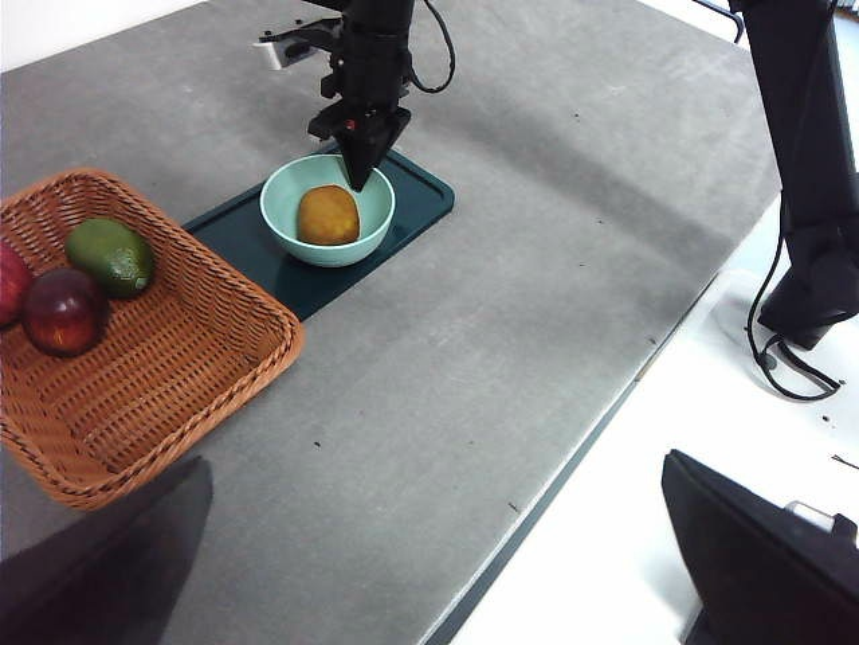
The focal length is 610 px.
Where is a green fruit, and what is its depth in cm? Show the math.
Location: (102, 247)
Edges: (78, 226), (147, 285)
Size in pixels = √((147 − 78)² + (285 − 226)²) = 91 px
Physical size ≈ 7.3 cm
Distance from the camera = focal length × physical size ÷ size in pixels = 610 × 7.3 ÷ 91 = 48.9 cm
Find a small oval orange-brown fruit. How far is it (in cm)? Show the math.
Location: (329, 222)
Edges: (298, 215), (357, 215)
Size in pixels = 357 − 298 = 59 px
Physical size ≈ 5.5 cm
Distance from the camera = focal length × physical size ÷ size in pixels = 610 × 5.5 ÷ 59 = 56.9 cm
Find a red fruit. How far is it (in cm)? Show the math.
Location: (63, 319)
Edges: (51, 354), (79, 270)
Size in pixels = √((79 − 51)² + (354 − 270)²) = 89 px
Physical size ≈ 6.7 cm
Distance from the camera = focal length × physical size ÷ size in pixels = 610 × 6.7 ÷ 89 = 45.9 cm
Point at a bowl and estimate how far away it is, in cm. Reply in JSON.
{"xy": [285, 188], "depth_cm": 59.1}
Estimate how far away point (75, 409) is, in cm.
46.4
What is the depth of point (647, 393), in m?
0.535
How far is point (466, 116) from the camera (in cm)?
76.6
